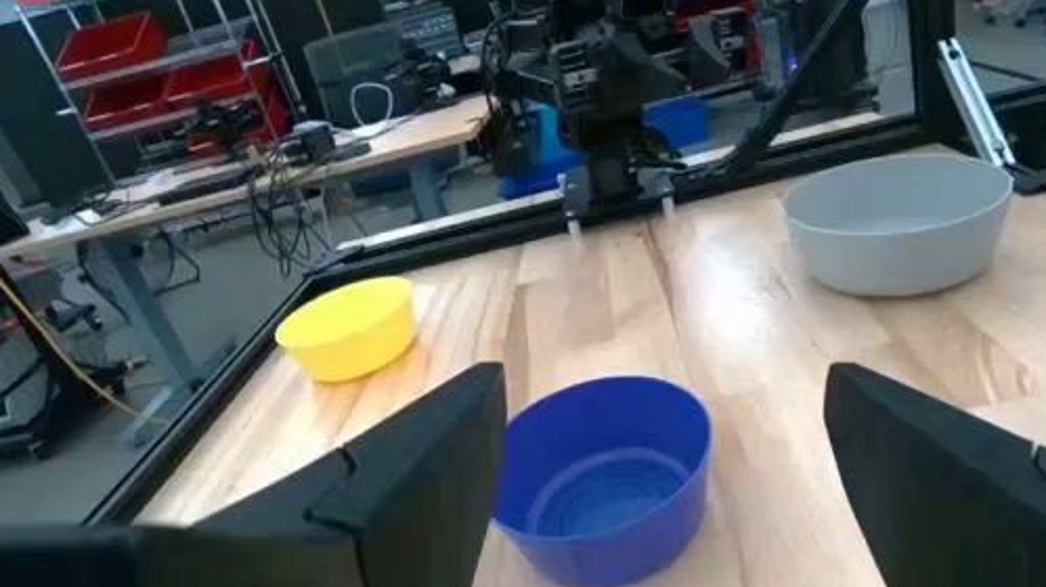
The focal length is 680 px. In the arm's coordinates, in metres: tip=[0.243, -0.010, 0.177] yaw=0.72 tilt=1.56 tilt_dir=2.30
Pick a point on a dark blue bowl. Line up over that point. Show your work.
Dark blue bowl: pixel (604, 479)
Where the gripper would land: below the picture
Offset right in the picture: about -0.055 m
Offset up in the picture: about 0.219 m
Picture right, in the arm's axes = (cos(yaw), sin(yaw)) = (cos(0.72), sin(0.72)) = (0.752, 0.659)
Picture up, in the arm's axes = (-sin(yaw), cos(yaw)) = (-0.659, 0.752)
Move = offset right * picture right + offset up * picture up = -0.055 * (0.752, 0.659) + 0.219 * (-0.659, 0.752) = (-0.186, 0.128) m
Goal = tip + move = (0.243, -0.010) + (-0.186, 0.128) = (0.057, 0.118) m
Length of the move = sqrt((-0.186)^2 + 0.128^2) = 0.226 m
Lined up before the move (within 0.02 m)? 0.226 >= 0.02, so no
